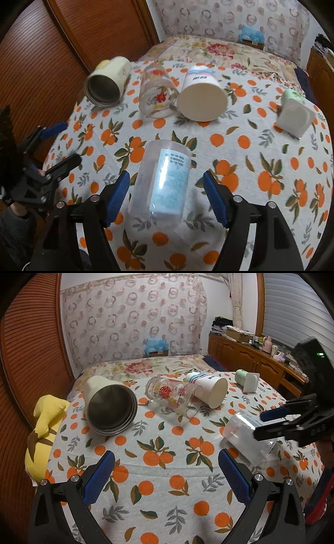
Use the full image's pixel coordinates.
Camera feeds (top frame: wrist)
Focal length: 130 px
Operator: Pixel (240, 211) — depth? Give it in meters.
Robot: Around 0.061 meters.
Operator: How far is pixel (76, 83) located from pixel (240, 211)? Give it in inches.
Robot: approx 38.3 inches
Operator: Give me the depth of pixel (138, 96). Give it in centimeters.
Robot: The camera is 26.4 centimeters from pixel (138, 96).
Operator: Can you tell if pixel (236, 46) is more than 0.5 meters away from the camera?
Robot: yes
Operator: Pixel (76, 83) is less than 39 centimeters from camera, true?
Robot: no
